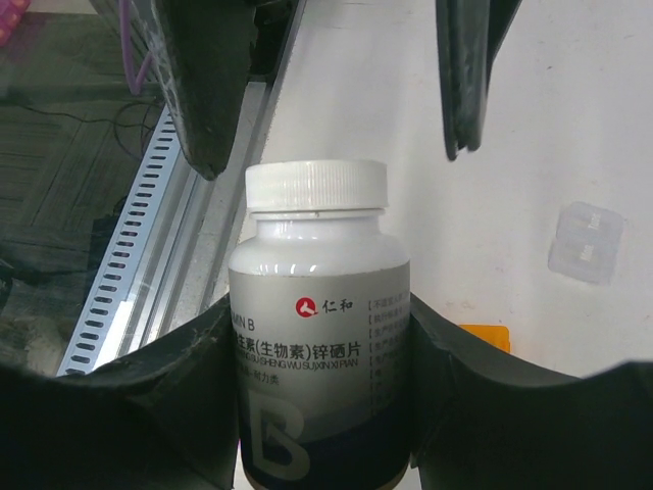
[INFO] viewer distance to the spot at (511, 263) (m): 0.327
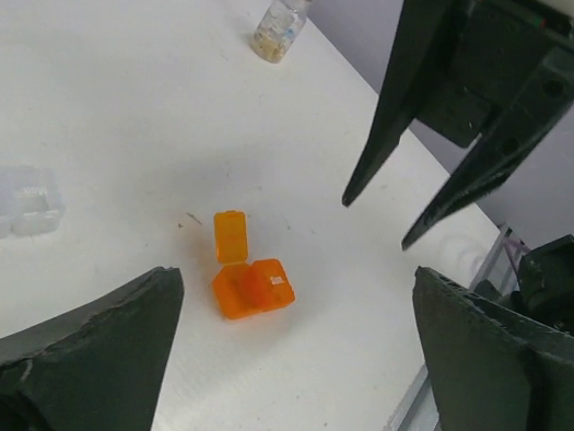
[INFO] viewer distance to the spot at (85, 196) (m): 0.319
